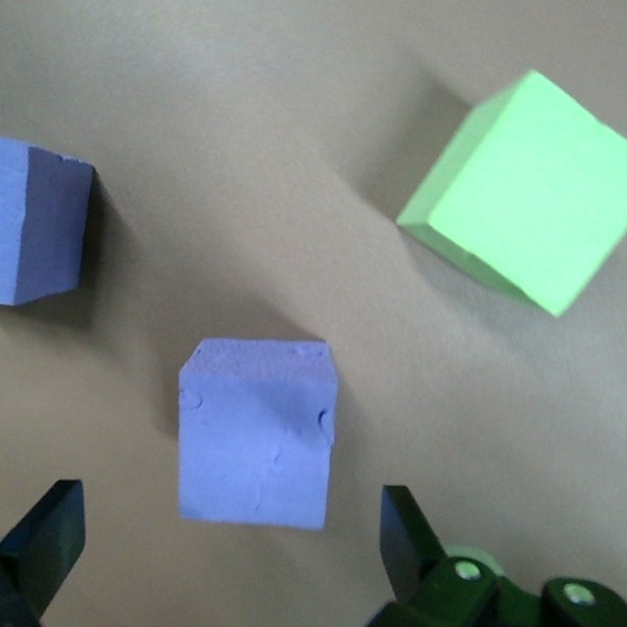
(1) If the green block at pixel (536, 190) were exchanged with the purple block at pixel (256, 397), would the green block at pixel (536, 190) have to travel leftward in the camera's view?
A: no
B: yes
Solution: B
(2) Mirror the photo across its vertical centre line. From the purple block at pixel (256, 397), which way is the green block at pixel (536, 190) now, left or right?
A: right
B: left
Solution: B
